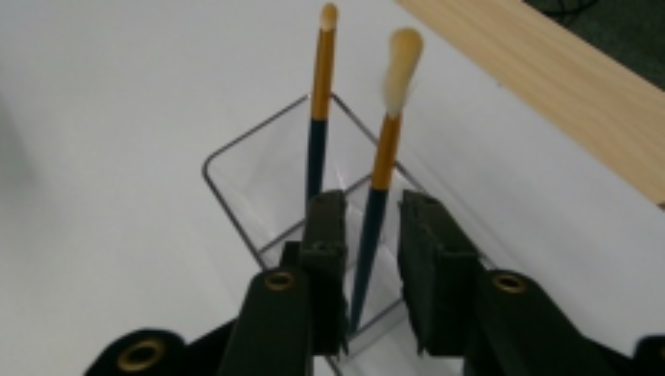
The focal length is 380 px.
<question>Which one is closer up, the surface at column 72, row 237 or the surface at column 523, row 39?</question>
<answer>That would be the surface at column 72, row 237.</answer>
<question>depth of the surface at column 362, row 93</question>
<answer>I'd estimate 28.4 cm.</answer>
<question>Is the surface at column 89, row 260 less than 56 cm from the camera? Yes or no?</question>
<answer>Yes.</answer>
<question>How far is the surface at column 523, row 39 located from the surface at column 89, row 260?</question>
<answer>Best guess: 38.1 cm.</answer>
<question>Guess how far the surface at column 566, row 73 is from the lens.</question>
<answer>Looks like 30.9 cm.</answer>
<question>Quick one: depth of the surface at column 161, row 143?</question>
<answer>I'd say 28.7 cm.</answer>
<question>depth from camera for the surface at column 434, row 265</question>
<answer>It's roughly 7.3 cm from the lens.</answer>
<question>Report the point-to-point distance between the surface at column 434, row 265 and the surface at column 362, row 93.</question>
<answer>Best guess: 22.8 cm.</answer>
